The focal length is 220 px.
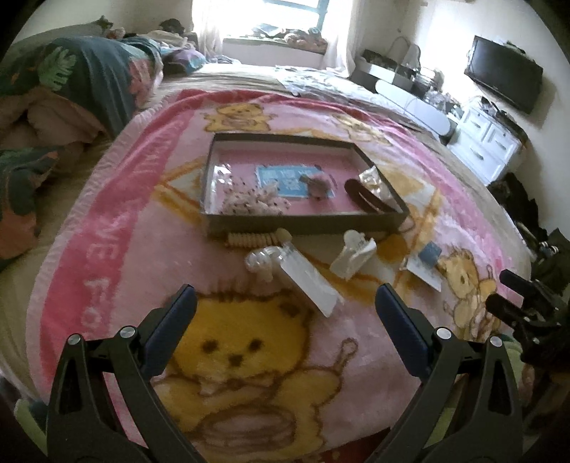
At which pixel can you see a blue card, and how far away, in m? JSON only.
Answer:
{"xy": [430, 252], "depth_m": 0.272}

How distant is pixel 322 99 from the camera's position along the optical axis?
75.6 cm

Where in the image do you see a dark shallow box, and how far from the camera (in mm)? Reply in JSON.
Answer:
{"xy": [306, 226], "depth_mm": 270}

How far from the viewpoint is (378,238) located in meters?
0.307

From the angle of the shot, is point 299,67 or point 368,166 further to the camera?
point 299,67

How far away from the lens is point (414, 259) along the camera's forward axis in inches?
10.90

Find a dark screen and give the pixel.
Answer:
[505,83]

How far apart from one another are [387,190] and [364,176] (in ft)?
0.179

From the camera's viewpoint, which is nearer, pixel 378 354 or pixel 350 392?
pixel 350 392

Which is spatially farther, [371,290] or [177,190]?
[177,190]

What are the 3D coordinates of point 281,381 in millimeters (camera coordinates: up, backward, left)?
(-136, -159, 3)

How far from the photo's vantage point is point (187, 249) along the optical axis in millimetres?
240

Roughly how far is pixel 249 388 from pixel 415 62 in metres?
3.012

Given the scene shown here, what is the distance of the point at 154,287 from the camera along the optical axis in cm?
19.8

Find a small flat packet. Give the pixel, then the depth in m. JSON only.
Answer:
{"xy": [425, 272], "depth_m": 0.259}

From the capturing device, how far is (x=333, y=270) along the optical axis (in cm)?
24.8

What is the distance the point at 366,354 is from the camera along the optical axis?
184 mm

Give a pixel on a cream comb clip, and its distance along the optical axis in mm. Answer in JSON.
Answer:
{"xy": [257, 239], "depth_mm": 254}

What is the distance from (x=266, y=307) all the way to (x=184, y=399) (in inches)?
4.91

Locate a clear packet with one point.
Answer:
(307, 281)

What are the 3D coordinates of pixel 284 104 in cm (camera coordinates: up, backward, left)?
(40.7, -65.1, 0.0)

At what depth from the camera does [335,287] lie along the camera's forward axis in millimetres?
234

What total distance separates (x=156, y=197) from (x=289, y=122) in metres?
0.408
